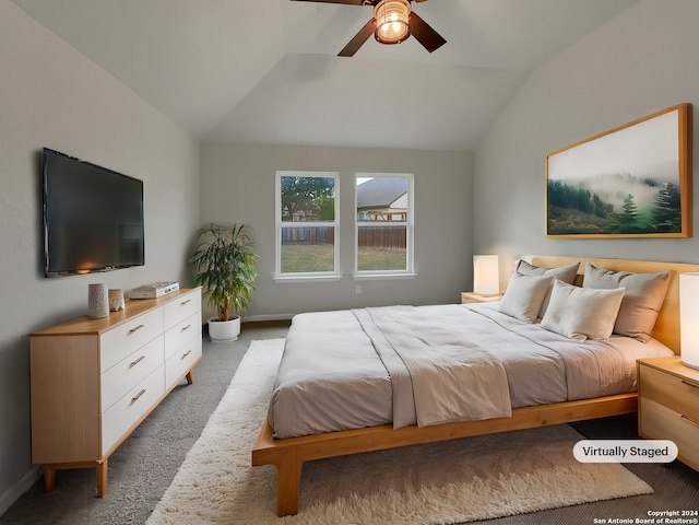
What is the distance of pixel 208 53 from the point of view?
2713 mm

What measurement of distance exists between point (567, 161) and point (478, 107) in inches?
59.3

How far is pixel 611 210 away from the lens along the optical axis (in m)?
2.63

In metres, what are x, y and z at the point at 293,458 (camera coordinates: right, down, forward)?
(-0.26, 0.89, 1.47)

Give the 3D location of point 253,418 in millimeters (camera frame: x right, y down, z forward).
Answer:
(-664, 1082, 2240)

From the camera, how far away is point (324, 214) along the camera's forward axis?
15.7 ft

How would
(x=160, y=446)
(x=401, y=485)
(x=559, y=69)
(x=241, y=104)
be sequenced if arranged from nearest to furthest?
(x=401, y=485) → (x=160, y=446) → (x=559, y=69) → (x=241, y=104)

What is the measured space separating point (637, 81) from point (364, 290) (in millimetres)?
3560

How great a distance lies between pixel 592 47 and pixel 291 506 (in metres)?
3.99

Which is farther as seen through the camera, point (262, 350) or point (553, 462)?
point (262, 350)

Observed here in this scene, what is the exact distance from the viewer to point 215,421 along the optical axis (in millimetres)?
2213

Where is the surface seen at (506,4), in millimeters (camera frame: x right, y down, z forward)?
(1288, -2114, 2648)

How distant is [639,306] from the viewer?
7.02ft

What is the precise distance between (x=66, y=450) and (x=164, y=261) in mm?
2085

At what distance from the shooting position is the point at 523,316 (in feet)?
8.61

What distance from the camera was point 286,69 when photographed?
3461mm

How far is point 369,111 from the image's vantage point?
404cm

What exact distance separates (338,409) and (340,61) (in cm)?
341

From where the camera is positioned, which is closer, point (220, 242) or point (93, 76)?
point (93, 76)

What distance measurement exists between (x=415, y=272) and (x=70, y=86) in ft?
13.7

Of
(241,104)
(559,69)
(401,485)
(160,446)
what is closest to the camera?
(401,485)

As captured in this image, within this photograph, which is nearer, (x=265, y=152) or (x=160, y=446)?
(x=160, y=446)

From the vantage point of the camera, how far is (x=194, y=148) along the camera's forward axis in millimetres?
4172
